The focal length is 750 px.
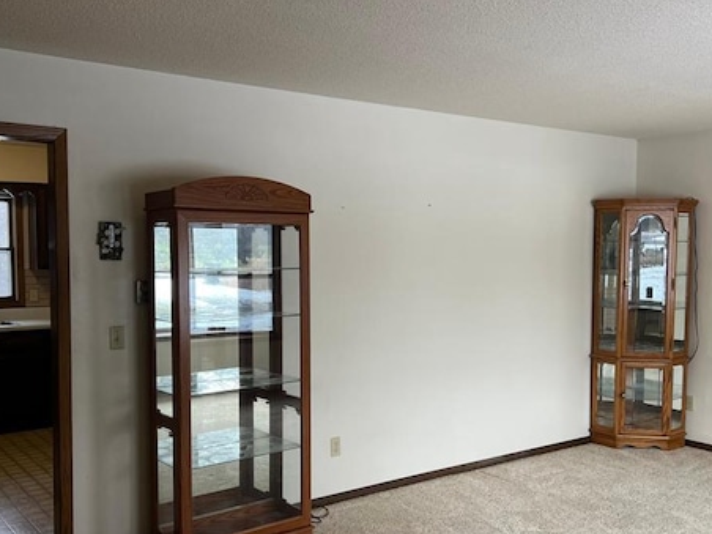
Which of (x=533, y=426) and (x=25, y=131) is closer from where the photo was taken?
(x=25, y=131)

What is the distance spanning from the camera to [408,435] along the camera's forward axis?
466cm

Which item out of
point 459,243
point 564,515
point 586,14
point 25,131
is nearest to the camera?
point 586,14

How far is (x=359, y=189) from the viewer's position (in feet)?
14.4

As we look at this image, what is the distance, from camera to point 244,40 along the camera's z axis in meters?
3.10

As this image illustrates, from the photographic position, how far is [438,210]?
4754mm

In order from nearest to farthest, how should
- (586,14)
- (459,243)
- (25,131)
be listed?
(586,14) < (25,131) < (459,243)

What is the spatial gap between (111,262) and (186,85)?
96 centimetres

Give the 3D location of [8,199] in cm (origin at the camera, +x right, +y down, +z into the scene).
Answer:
(-308, -60, 668)

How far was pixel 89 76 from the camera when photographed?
349 centimetres

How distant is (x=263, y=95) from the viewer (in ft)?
13.2

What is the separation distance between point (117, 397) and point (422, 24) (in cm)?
221

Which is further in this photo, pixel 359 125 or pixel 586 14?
pixel 359 125

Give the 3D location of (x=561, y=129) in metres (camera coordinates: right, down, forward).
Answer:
(1.47, -0.98, 5.40)

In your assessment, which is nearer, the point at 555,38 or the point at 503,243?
the point at 555,38

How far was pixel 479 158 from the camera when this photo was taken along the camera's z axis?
16.3 feet

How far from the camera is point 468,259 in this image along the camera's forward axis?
493 centimetres

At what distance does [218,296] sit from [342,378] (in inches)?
40.2

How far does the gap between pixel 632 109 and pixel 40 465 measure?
4593 millimetres

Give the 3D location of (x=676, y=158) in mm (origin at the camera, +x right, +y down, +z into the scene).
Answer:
(2403, -813, 5650)

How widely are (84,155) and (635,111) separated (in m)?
3.23

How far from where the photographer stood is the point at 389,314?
14.9ft

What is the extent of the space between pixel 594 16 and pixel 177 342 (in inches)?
86.4
